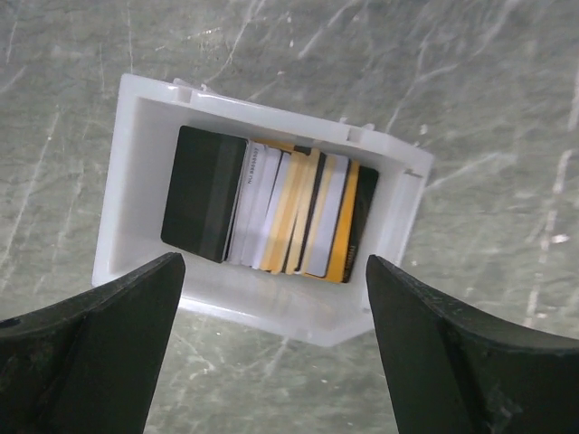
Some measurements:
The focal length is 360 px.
<question>Distance of pixel <202, 234> from the lens (cm)? Round it. Number only.</question>
<answer>25</answer>
<question>dist pixel <278, 284> to pixel <242, 181> (cm)? Round it. Number only.</question>
<answer>8</answer>
<question>From the camera, how far is pixel <223, 174> (cm)? Round it. Number only.</question>
<answer>24</answer>
<question>Could you work out the distance between pixel <280, 171> and pixel <242, 203> (cm)? Round it. Number only.</question>
<answer>3</answer>
